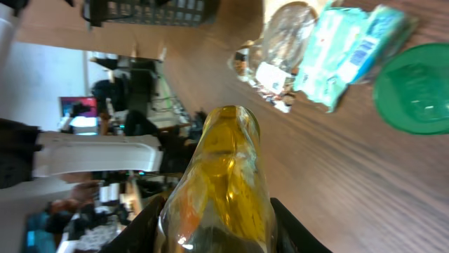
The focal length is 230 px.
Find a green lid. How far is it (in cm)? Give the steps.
Location: (412, 81)
Edge pixels: (411, 48), (411, 133)
Size in the image = 133 - 48 = 85 px
Physical size ~ 6.2 cm
Depth = focal length * physical size / size in the image = 230 * 6.2 / 85 = 16.8 cm
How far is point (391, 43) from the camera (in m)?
0.22
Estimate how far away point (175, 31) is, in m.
0.82
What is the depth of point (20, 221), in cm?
349.9
